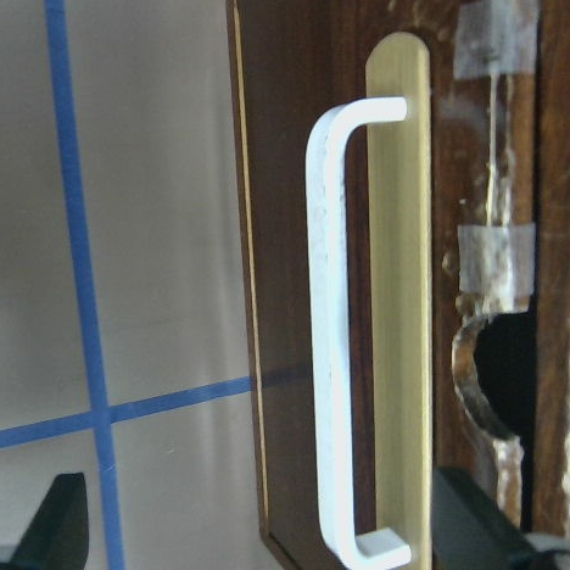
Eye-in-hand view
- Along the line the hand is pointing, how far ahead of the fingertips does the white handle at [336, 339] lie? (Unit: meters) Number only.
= 0.032
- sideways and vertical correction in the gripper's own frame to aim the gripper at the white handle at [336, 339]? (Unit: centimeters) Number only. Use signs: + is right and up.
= 2.9, 3.4
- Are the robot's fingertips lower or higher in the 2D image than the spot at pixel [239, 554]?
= higher
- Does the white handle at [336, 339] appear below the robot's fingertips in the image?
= no
